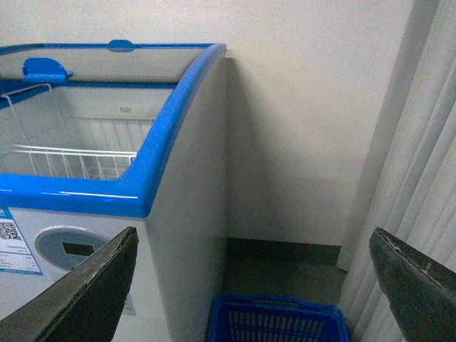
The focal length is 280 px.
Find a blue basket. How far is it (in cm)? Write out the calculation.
Position in the image: (255, 318)
Edges: (211, 318), (343, 318)
Apparent size = 343 − 211 = 132 px
Physical size ≈ 31.8 cm
Depth = focal length × physical size / apparent size = 280 × 31.8 / 132 = 67.5 cm
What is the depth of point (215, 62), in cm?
56.6
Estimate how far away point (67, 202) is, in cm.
27.4
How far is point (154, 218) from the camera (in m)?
0.294
